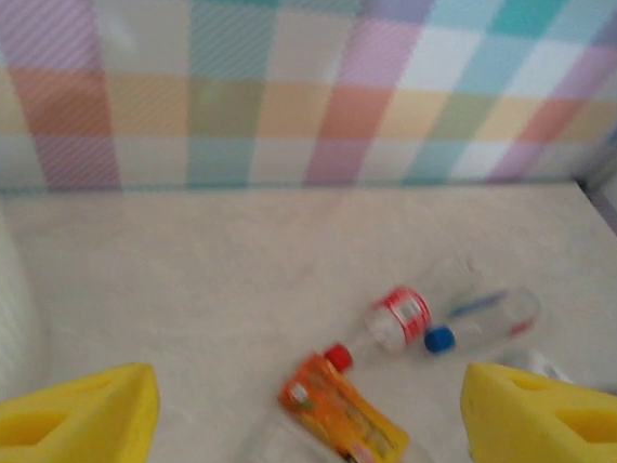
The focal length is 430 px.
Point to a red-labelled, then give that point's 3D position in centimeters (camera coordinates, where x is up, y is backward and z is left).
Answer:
(399, 316), at (-9.3, -46.9, -10.1)

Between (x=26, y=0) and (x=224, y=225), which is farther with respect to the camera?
(x=224, y=225)

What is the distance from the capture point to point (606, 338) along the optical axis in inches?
23.80

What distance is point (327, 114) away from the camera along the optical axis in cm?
56.3

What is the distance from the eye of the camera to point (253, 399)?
1.453 feet

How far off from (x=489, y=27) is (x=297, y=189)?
0.327 meters

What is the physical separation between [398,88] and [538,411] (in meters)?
0.541

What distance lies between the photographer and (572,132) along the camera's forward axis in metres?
0.727

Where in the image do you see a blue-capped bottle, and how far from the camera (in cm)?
[486,321], 51.9 cm

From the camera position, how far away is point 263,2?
424 millimetres

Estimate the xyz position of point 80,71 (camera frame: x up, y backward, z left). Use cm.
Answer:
(16.7, -43.7, 23.8)

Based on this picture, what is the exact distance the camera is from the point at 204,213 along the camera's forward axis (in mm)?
569

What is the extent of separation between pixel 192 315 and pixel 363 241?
256 millimetres

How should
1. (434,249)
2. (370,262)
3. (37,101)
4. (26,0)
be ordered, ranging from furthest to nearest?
(434,249) > (370,262) > (37,101) > (26,0)

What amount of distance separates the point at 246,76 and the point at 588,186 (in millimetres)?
729

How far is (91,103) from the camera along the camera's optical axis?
1.536ft

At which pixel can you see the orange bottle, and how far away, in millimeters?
[340, 424], 394 millimeters

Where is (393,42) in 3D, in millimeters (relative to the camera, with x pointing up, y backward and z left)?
(224, -498, -101)

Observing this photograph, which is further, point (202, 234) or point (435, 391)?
point (202, 234)

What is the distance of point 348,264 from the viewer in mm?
574
